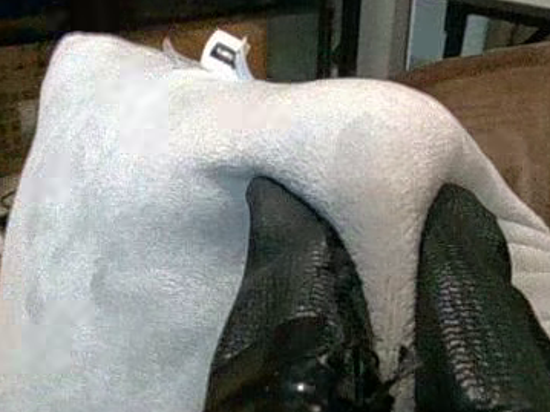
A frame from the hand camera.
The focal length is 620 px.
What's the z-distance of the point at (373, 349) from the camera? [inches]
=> 2.5
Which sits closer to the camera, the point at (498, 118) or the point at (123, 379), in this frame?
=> point at (123, 379)
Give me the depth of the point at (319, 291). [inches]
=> 2.5
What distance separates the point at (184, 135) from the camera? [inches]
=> 4.2
